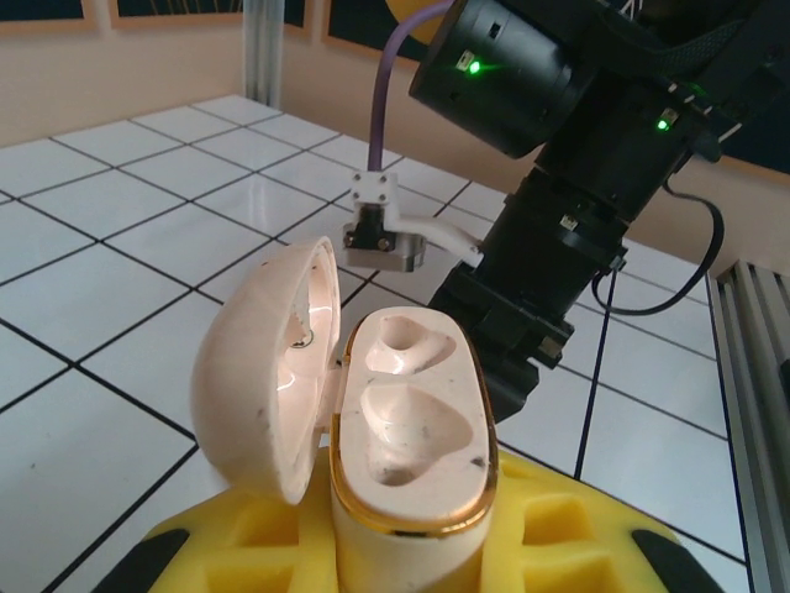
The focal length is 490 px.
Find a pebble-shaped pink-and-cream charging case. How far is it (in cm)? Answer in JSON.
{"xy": [404, 413], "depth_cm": 7.5}
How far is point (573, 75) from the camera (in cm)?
19.7
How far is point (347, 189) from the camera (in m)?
0.56
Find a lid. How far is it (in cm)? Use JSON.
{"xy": [264, 361], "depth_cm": 5.5}
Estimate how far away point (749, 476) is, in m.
0.33
